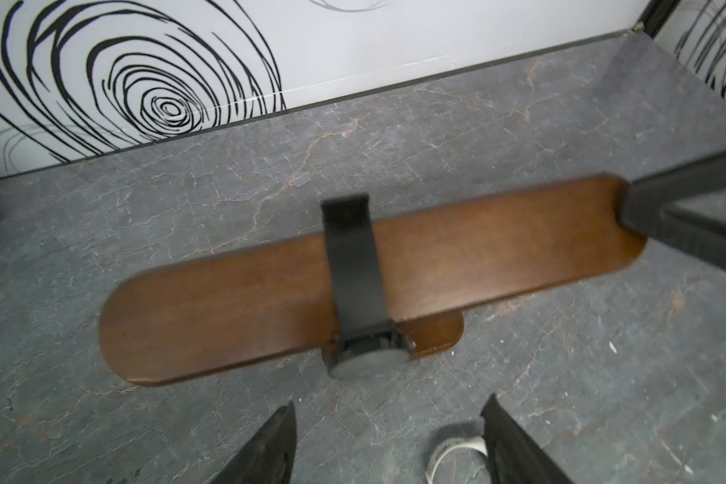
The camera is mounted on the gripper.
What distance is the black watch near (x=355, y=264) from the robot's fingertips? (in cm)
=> 5.5 cm
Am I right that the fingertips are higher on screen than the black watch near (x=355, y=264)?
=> no
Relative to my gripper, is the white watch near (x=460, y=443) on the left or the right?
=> right
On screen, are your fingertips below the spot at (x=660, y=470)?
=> no
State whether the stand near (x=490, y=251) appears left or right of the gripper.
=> right
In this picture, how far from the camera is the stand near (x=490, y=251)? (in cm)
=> 12.8 cm
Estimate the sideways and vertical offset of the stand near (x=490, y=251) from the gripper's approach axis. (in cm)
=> 4.6 cm to the right / 3.2 cm up
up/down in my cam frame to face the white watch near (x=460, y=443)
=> down
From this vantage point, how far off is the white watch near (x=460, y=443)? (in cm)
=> 21.4 cm
